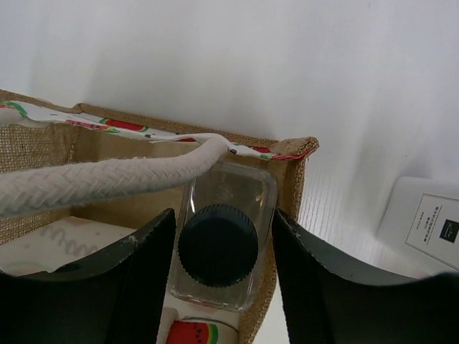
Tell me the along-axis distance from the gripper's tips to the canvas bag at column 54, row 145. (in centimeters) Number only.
9.1
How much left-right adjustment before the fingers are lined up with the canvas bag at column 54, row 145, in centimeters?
14.4 left
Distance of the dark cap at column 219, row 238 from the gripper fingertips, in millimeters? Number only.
33
